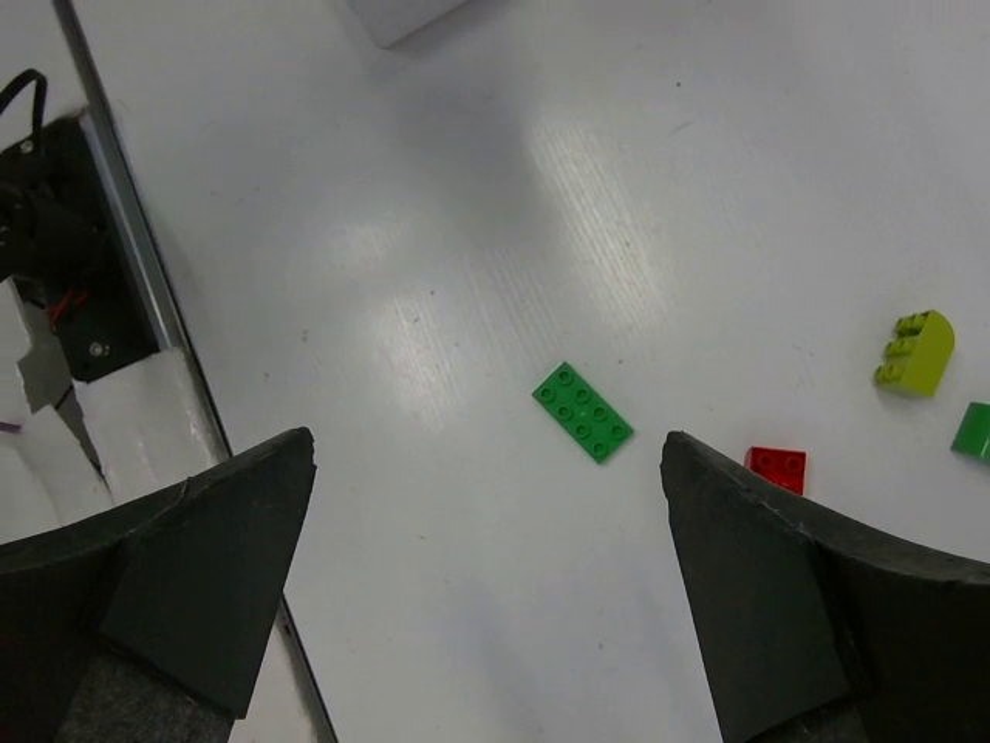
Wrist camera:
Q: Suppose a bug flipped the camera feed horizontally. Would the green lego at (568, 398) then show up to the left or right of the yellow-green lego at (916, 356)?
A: right
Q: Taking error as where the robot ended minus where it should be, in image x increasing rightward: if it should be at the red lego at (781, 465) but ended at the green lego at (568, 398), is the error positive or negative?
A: negative
